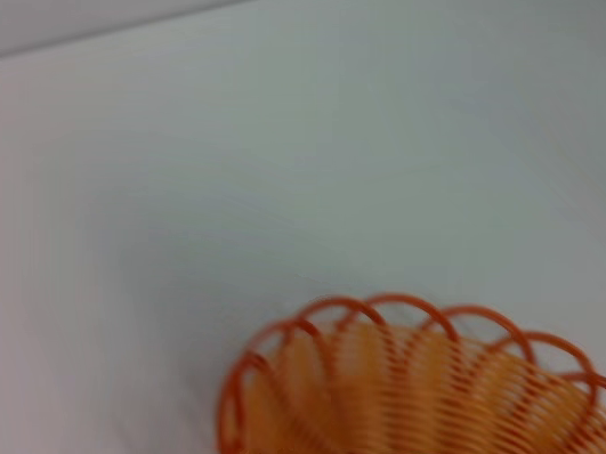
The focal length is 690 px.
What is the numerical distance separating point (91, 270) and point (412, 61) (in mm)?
266

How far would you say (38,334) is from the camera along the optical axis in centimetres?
27.3

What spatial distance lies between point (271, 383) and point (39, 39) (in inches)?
8.78

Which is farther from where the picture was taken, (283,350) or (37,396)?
(283,350)

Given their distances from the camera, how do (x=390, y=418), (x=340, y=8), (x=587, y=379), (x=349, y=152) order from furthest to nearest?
(x=340, y=8), (x=349, y=152), (x=587, y=379), (x=390, y=418)

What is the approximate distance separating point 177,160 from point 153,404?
13.2 cm

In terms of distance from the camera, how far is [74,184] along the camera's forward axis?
32.4cm

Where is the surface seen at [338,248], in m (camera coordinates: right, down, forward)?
(0.017, 0.010, 0.341)

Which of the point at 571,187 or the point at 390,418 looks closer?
the point at 390,418

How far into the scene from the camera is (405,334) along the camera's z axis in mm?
318

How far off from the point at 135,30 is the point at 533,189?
0.813ft

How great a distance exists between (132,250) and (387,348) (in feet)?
0.40

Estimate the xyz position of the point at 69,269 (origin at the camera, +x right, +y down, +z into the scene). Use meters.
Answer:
(-0.099, 0.018, 0.295)

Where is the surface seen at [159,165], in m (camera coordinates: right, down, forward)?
(-0.072, -0.031, 0.345)

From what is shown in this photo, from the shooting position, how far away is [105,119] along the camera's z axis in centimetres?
35.6

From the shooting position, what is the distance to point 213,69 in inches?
15.91

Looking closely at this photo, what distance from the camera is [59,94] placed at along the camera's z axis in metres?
0.36

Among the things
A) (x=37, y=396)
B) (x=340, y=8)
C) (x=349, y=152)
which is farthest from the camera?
(x=340, y=8)

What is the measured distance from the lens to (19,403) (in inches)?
10.03

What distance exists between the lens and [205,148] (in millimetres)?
361

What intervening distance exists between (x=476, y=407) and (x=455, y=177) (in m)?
0.14

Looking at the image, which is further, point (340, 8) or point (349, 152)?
point (340, 8)

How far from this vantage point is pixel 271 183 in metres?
0.36
